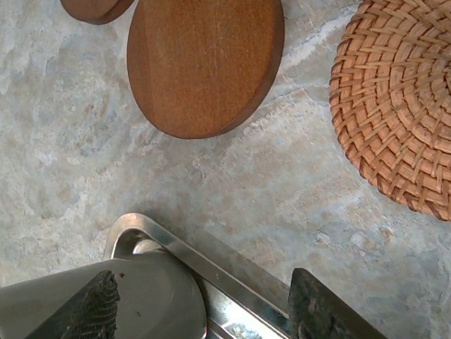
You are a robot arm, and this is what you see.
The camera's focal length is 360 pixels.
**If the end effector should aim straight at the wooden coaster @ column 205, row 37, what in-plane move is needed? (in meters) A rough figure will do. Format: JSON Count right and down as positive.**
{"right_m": 0.00, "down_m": -0.05}

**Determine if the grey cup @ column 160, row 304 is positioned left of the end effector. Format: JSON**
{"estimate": true}

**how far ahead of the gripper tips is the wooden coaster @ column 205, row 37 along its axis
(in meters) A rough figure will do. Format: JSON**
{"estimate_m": 0.14}

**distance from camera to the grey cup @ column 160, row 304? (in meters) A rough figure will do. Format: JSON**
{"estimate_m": 0.20}

